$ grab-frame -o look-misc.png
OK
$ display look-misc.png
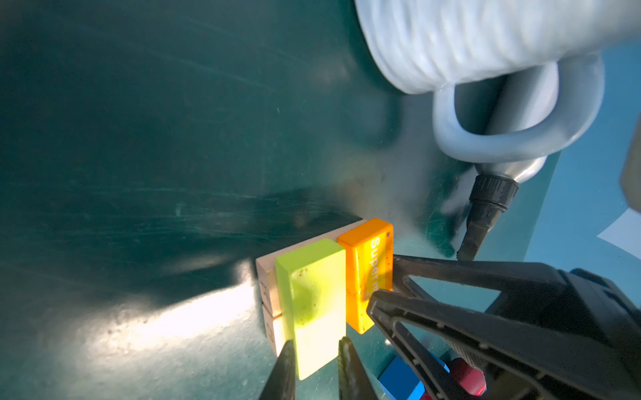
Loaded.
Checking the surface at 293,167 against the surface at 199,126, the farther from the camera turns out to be the surface at 293,167.
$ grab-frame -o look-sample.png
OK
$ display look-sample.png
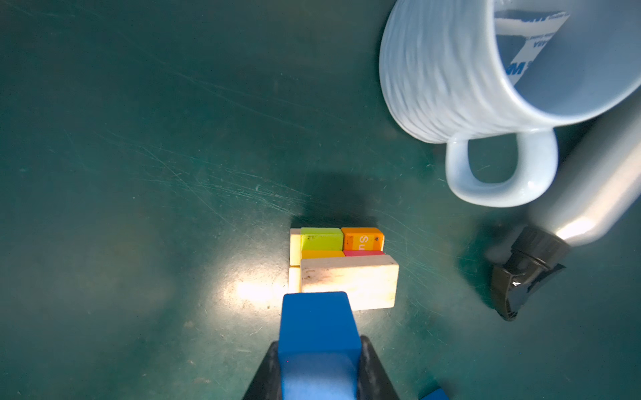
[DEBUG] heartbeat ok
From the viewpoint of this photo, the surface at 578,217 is 164 mm away.
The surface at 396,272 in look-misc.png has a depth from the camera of 150 mm.
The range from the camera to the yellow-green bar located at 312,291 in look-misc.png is 98 mm.
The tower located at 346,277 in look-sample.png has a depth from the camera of 137 mm.
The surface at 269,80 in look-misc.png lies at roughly 91 mm from the camera.
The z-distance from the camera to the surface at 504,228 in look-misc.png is 323 mm.
